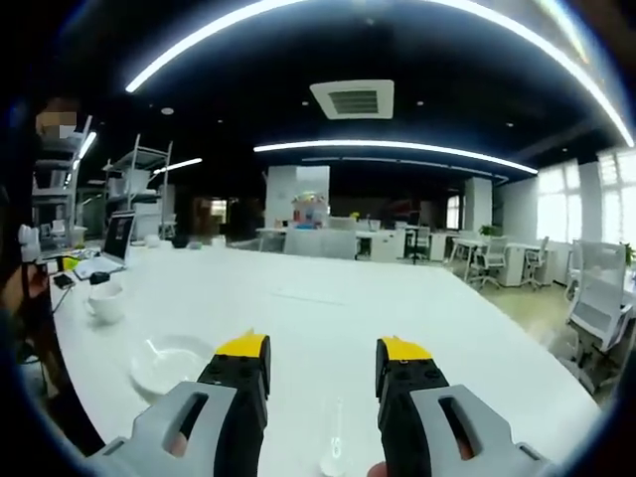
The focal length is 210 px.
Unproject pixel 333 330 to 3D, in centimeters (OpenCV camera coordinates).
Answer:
(2.2, 18.7, 40.7)

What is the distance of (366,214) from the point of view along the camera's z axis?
5.38 meters

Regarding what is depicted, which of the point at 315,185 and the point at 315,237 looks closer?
the point at 315,237

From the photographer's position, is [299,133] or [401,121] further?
[299,133]

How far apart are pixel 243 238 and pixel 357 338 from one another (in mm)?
5432

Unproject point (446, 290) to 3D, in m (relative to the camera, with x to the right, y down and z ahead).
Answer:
(0.437, 0.179, 0.635)

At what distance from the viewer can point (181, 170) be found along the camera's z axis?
15.481 ft

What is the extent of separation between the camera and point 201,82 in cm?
174.1

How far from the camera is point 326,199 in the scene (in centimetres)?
432.9

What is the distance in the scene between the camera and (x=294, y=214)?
439.6 cm

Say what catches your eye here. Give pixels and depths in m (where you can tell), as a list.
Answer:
- white cup (105,301)
- saucer (169,363): 0.217 m
- white spoon (333,447)

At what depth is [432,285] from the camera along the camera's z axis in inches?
27.59

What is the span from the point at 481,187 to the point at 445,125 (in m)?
3.42

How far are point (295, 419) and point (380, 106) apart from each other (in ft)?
9.66

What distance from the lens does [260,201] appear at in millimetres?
5437

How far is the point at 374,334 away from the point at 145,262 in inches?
40.80

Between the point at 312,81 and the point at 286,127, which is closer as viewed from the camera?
the point at 312,81

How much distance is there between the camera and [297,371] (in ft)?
0.89
